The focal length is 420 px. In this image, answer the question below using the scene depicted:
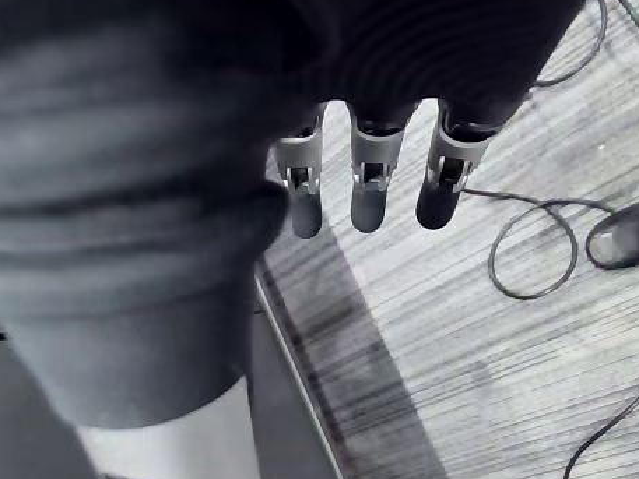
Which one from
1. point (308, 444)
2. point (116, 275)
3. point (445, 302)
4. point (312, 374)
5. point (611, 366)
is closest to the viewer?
point (116, 275)

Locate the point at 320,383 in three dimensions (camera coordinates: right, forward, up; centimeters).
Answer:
(0.0, 72.8, -25.5)

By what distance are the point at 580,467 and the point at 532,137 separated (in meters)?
0.44

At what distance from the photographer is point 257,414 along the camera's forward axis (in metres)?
0.39

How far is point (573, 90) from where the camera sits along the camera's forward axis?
533 millimetres

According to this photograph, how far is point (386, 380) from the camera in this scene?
2.170 ft

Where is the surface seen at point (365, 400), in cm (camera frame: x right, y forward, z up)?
(7.5, 68.0, -26.8)

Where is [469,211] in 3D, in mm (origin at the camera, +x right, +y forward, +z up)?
(210, 600, 38)

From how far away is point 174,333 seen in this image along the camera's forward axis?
52mm

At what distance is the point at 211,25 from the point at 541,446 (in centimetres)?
65.5

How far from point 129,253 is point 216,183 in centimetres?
1.2

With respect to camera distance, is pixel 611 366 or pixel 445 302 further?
pixel 445 302

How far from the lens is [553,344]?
1.758 ft

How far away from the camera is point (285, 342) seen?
48.5 centimetres

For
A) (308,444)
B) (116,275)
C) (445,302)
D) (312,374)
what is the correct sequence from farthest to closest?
(312,374) > (445,302) > (308,444) > (116,275)

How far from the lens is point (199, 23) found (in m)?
0.04

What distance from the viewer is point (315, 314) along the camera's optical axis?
28.99 inches

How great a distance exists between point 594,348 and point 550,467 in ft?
0.57

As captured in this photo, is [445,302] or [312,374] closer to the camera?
[445,302]

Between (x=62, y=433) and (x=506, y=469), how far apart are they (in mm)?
556

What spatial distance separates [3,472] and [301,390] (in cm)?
27.4

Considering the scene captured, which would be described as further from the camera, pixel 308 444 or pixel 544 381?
pixel 544 381

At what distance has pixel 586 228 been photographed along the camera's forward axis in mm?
521
